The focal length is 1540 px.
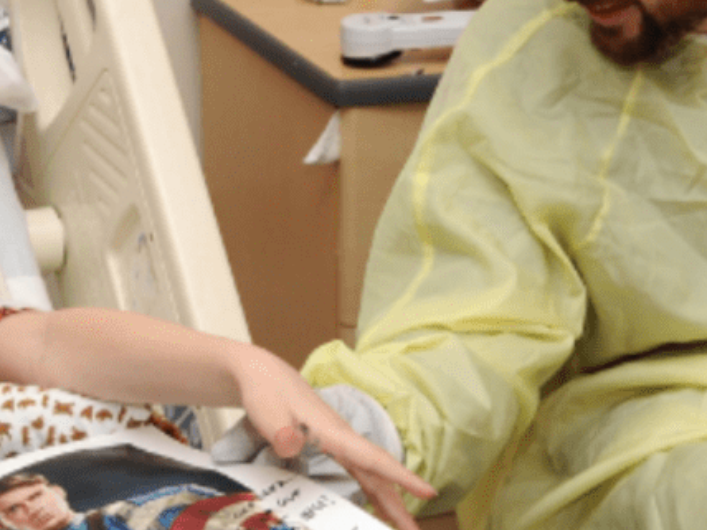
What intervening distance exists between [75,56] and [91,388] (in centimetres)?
51

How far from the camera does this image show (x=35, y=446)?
112 centimetres

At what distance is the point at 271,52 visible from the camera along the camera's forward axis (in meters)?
1.81

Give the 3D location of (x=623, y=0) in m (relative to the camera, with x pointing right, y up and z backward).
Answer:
(0.22, 0.21, -1.25)

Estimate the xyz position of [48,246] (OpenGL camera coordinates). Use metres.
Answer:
(-0.31, 0.02, -1.57)

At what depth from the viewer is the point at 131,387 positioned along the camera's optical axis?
1.12 m

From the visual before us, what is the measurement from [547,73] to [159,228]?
355 mm

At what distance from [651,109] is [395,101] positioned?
37 centimetres

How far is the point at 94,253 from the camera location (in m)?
1.50

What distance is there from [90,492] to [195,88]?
124 cm

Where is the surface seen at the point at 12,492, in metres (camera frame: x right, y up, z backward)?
(-0.22, -0.15, -1.00)

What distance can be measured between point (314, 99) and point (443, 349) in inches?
23.3

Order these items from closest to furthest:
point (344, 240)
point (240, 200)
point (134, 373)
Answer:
1. point (134, 373)
2. point (344, 240)
3. point (240, 200)

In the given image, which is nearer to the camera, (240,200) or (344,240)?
(344,240)

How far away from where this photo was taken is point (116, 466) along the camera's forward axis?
1.05 meters

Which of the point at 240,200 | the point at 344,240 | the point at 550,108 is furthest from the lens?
the point at 240,200

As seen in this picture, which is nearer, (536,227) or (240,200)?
(536,227)

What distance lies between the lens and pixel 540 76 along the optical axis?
1321mm

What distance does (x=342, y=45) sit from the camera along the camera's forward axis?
1688mm

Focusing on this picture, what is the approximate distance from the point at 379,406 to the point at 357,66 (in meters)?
0.62

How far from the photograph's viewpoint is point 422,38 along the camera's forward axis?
167 cm

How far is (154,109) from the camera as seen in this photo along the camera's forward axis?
4.35ft

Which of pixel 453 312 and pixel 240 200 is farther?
pixel 240 200
